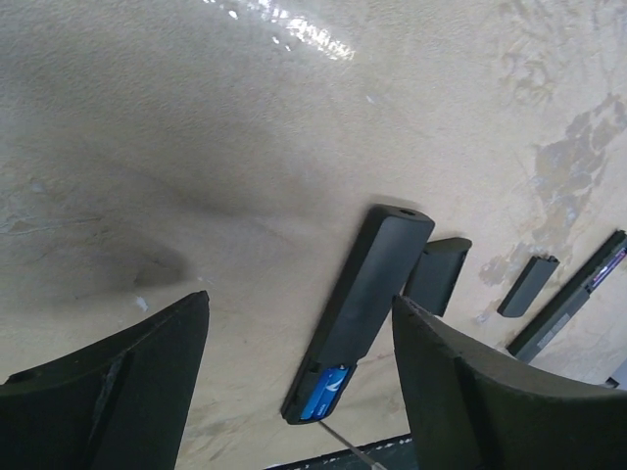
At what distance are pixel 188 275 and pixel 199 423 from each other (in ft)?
0.331

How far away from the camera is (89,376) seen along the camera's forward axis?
0.231 feet

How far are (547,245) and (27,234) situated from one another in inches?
12.68

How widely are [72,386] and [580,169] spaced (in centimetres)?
30.6

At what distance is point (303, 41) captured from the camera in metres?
0.130

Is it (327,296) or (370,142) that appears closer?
(370,142)

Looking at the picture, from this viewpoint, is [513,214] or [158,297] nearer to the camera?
[158,297]

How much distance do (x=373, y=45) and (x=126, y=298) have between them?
0.136m

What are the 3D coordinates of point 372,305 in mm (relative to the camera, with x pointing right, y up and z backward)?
(28, -36, -206)

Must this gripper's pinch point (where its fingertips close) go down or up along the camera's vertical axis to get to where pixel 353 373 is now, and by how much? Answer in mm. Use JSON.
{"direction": "down", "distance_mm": 58}

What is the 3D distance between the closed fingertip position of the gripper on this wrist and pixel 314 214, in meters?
0.042

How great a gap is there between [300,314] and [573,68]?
19.7 cm

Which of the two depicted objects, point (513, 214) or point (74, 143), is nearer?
point (74, 143)

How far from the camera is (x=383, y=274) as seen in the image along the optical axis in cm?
19.7

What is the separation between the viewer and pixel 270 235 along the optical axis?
166 millimetres

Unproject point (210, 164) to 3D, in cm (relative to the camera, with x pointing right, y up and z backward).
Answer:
(-3.9, 2.6, -13.7)

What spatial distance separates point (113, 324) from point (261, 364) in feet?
0.271

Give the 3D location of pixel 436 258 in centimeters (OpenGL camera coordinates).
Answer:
(6.9, -1.2, -22.5)

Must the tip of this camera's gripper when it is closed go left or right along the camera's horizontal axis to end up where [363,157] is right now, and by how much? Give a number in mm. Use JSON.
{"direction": "right", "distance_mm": 28}

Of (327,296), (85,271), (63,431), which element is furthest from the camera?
(327,296)

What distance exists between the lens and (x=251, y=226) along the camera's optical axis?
15.9 cm

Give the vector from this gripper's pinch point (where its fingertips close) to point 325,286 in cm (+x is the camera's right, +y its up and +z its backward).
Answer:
(1.1, -0.1, -5.1)

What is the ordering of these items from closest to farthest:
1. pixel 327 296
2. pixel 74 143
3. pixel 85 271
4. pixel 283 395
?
pixel 74 143 < pixel 85 271 < pixel 327 296 < pixel 283 395

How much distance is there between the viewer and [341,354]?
21.6cm

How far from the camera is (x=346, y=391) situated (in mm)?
265

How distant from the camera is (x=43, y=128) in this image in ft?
0.356

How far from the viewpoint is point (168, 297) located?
157 mm
